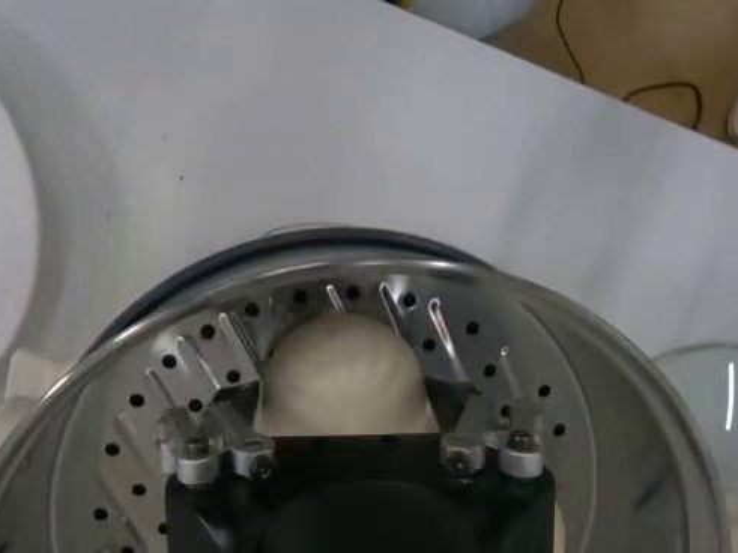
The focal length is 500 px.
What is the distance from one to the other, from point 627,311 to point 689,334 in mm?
66

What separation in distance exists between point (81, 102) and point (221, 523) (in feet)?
1.013

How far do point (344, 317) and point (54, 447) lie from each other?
158 millimetres

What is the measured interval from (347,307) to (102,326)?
8.36 inches

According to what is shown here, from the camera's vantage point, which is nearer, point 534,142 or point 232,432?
point 232,432

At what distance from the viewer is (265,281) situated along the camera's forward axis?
0.738 ft

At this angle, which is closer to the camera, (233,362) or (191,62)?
(233,362)

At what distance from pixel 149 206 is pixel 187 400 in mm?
161

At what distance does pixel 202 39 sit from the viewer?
327mm

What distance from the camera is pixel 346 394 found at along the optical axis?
0.233 meters

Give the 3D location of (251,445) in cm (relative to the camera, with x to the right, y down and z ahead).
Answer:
(-3.7, 5.3, 15.1)

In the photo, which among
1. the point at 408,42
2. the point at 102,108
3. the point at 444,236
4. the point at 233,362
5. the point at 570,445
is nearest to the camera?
the point at 233,362

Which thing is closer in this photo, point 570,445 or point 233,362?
point 233,362

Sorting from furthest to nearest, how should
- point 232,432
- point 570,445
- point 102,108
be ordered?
point 102,108 > point 570,445 > point 232,432

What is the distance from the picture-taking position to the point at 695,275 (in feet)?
1.431

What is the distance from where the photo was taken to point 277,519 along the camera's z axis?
0.126 meters

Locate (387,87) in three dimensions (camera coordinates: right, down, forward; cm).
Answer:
(1.2, -13.4, 35.7)

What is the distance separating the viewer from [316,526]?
123 mm

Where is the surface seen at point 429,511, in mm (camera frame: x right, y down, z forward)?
(15, 61, 128)

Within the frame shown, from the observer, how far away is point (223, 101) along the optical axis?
1.108ft

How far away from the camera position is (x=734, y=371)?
464 millimetres

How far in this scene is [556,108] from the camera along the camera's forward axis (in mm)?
384

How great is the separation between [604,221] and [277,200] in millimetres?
261
